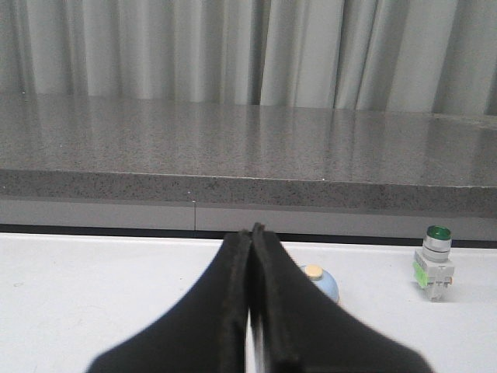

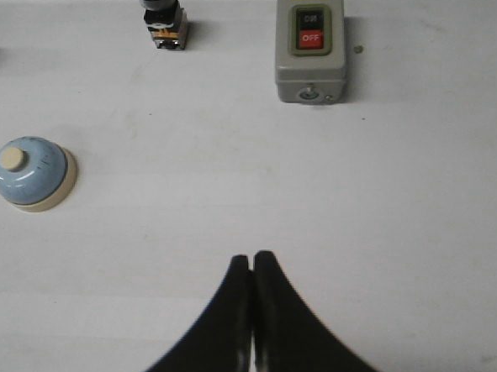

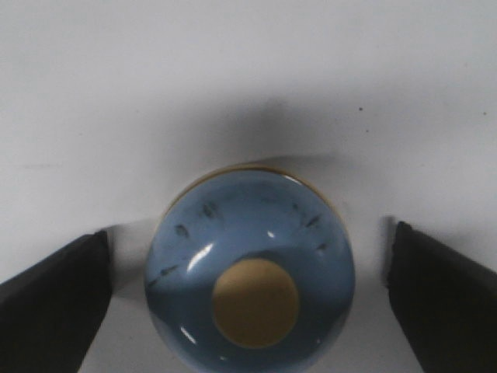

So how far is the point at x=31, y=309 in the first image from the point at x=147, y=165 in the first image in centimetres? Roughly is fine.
Roughly 22 centimetres.
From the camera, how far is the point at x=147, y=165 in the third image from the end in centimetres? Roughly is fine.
Roughly 54 centimetres.
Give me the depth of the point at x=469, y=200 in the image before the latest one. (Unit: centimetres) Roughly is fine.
Roughly 33 centimetres.
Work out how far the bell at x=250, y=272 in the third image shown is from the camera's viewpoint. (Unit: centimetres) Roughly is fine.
Roughly 9 centimetres.
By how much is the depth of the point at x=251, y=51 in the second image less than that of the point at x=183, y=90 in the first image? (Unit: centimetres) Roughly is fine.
71 centimetres.
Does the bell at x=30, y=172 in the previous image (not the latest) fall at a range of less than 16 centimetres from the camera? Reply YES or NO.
NO.
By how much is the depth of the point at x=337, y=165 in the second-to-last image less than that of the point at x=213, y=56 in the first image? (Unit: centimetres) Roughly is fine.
74 centimetres.
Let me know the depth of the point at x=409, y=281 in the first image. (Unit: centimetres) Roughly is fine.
Roughly 47 centimetres.
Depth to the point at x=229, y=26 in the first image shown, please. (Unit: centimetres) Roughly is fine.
Roughly 106 centimetres.
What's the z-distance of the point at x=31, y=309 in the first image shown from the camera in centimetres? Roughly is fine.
Roughly 39 centimetres.
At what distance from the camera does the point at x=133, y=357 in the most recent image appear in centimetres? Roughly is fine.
Roughly 13 centimetres.
